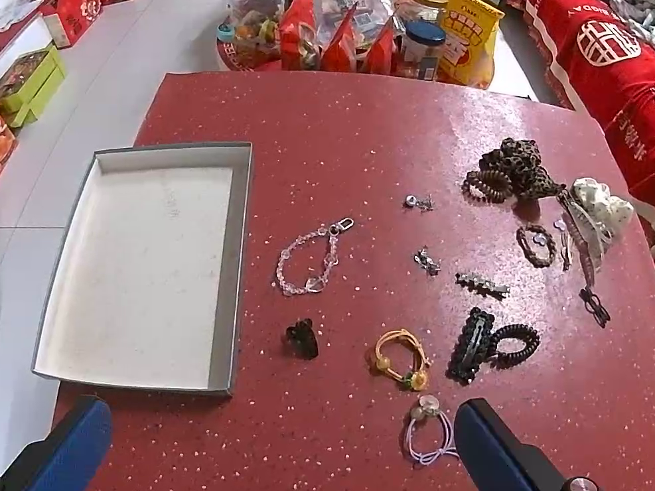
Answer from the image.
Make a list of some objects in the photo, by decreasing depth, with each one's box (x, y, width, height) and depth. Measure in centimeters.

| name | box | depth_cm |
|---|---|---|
| white rectangular tray | [33, 143, 219, 252] | 42.1 |
| white scrunchie | [573, 178, 63, 60] | 40.9 |
| silver hair clip | [455, 272, 55, 28] | 40.3 |
| black hair clip | [579, 287, 32, 41] | 38.2 |
| black hair clip | [446, 307, 48, 77] | 37.2 |
| black hair clip | [285, 318, 34, 42] | 37.2 |
| yellow hair tie | [374, 329, 57, 62] | 36.1 |
| purple hair tie | [404, 395, 55, 71] | 34.6 |

